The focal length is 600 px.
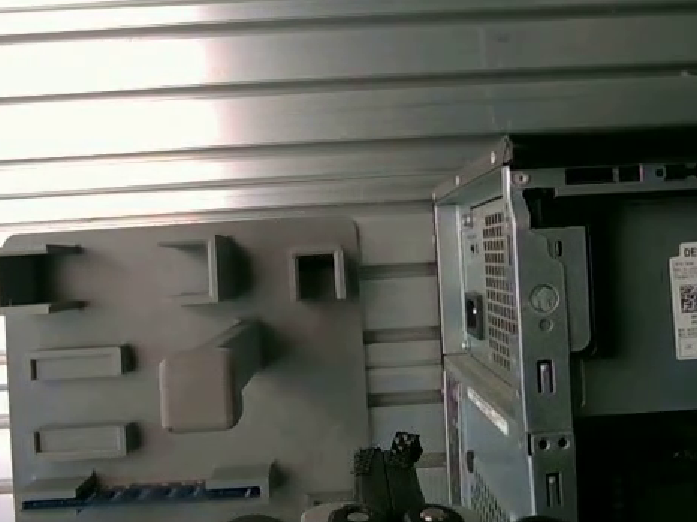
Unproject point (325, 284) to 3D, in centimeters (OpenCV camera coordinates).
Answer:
(-1.4, 1.4, 35.4)

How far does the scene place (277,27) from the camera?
0.369 metres

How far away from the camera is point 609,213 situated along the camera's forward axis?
21.4 cm

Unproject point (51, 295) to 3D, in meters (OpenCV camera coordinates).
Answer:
(-0.182, 0.021, 0.362)

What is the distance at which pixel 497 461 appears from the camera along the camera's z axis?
243 mm

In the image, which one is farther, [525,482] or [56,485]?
[56,485]

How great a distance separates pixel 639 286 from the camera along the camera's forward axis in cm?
21.5

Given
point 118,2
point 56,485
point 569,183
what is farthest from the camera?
point 118,2

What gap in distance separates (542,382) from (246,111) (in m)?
0.251

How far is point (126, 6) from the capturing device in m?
0.368

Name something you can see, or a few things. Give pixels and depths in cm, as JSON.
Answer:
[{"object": "single flat grey holder plate", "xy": [320, 371], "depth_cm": 36.5}, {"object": "ribbed silver metal tabletop", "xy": [171, 26], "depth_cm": 36.9}]

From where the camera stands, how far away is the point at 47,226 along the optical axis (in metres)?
0.370

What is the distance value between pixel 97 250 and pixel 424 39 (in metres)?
0.242

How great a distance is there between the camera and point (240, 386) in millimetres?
237

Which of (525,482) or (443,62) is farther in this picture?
(443,62)

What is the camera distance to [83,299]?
36.2 cm

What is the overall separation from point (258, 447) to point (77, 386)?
0.381 feet

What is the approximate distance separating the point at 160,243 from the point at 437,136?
179 mm
